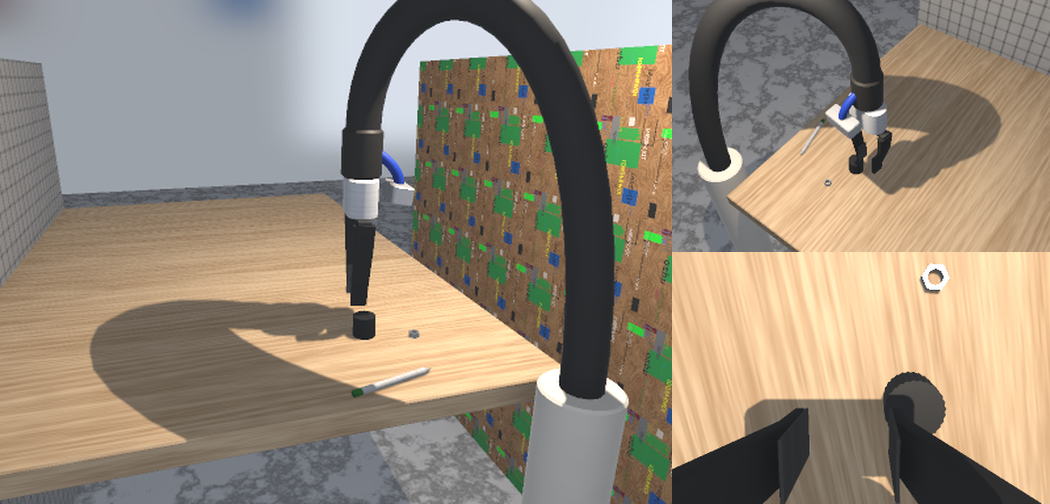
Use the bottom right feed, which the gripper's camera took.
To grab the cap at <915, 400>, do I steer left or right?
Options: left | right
right
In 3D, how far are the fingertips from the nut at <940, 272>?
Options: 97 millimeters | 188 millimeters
97 millimeters
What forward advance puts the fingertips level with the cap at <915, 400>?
11 millimeters
